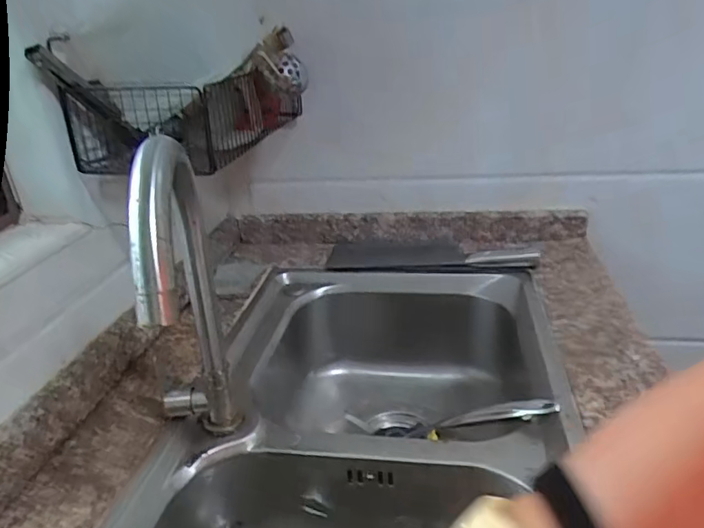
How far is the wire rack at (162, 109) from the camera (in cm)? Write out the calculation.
Edge pixels: (24, 56), (292, 37)
True size ≈ 34.3 cm
Size in the image = √((292 − 24)² + (56 − 37)²) = 269 px
Focal length ≈ 530 px
Depth = focal length × true size ÷ size in the image = 530 × 34.3 ÷ 269 = 67.6 cm
